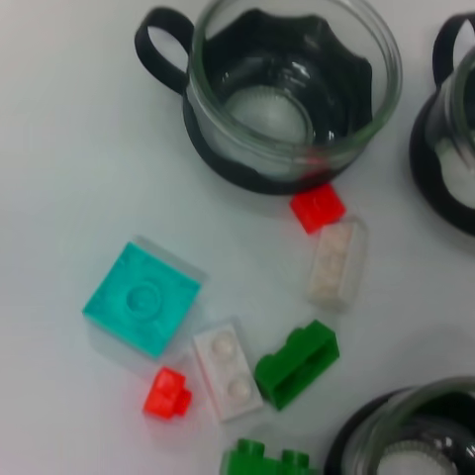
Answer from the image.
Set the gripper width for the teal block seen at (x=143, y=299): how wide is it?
It's about 3 cm across.
